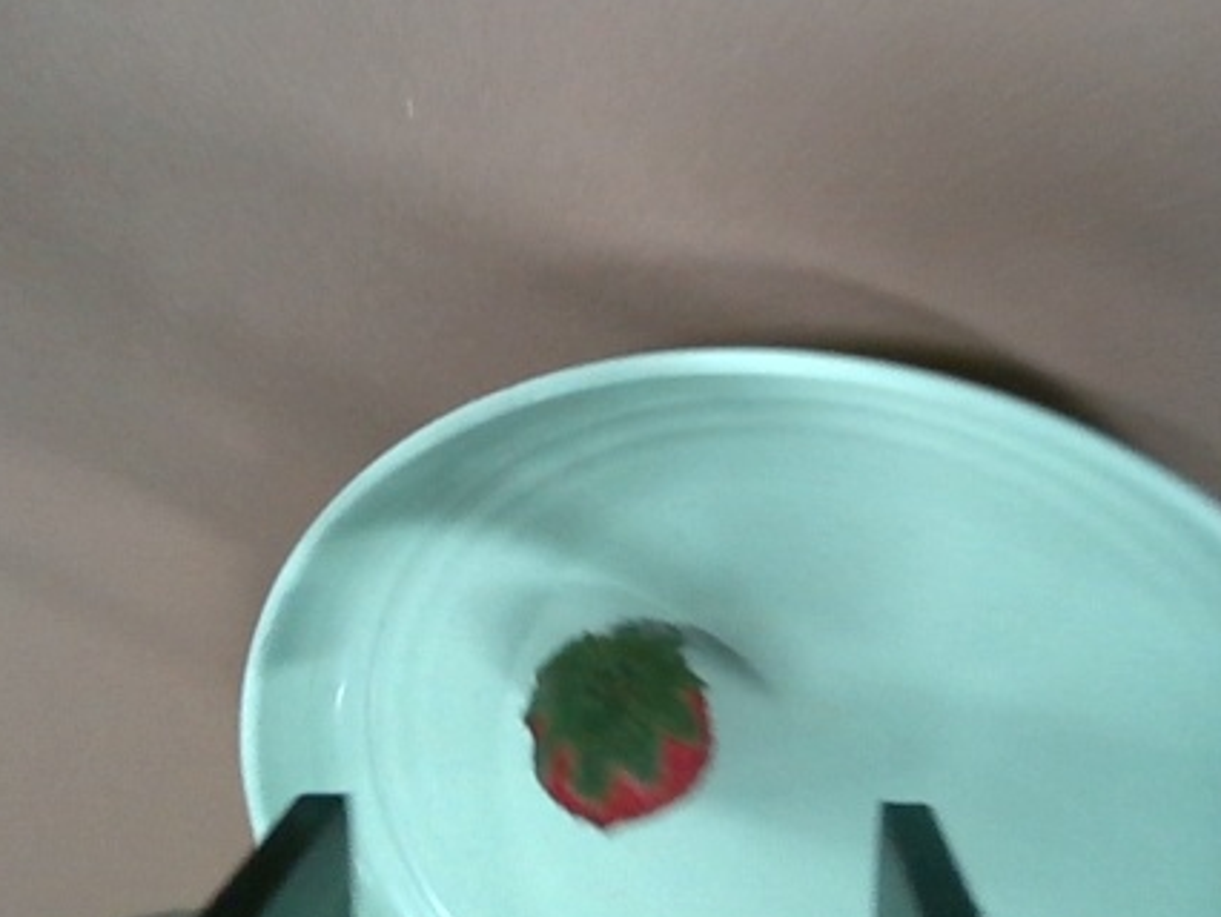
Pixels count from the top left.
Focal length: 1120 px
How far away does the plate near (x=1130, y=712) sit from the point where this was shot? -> 17.7 cm
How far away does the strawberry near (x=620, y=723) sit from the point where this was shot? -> 17.7 cm
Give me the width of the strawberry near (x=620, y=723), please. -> 3.0 cm
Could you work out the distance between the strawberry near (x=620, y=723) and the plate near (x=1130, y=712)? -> 8.2 cm
